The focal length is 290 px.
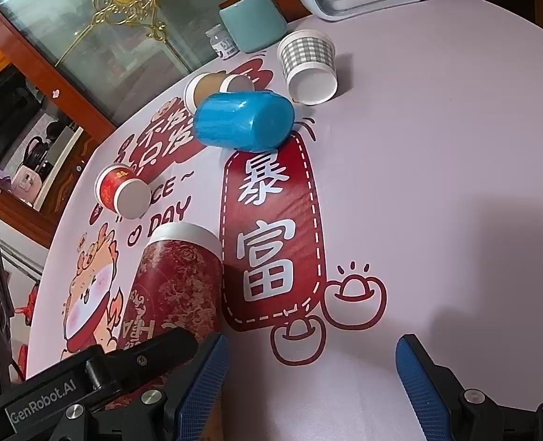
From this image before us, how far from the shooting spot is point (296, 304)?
0.636 ft

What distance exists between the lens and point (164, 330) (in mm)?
158

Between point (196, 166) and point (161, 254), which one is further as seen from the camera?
point (196, 166)

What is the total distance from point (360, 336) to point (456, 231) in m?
0.096

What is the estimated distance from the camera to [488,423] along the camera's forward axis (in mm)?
46

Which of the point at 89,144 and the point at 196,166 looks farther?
the point at 89,144

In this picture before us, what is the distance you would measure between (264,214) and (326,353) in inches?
5.22

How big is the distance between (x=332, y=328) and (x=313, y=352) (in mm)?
20

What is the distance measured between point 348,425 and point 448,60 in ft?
1.280

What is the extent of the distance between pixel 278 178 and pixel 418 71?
0.211 m

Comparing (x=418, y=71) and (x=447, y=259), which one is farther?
(x=418, y=71)

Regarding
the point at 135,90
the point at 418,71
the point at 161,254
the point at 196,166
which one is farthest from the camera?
the point at 135,90

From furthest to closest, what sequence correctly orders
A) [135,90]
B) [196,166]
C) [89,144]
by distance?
[89,144] > [135,90] > [196,166]

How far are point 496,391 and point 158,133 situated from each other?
61.3 cm

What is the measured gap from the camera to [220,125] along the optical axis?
0.950 feet

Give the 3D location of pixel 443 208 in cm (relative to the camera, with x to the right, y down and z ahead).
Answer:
(12.0, -1.2, 17.8)

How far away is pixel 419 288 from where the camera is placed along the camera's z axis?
158 mm

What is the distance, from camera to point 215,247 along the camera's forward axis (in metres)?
0.220

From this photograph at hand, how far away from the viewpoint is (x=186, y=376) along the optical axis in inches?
3.30

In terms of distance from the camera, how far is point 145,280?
0.592 feet

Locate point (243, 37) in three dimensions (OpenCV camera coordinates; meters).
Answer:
(-0.072, -0.389, 0.518)

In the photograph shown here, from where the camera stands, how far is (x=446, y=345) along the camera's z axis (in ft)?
0.432

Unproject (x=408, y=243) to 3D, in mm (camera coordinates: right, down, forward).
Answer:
(91, 13, 178)
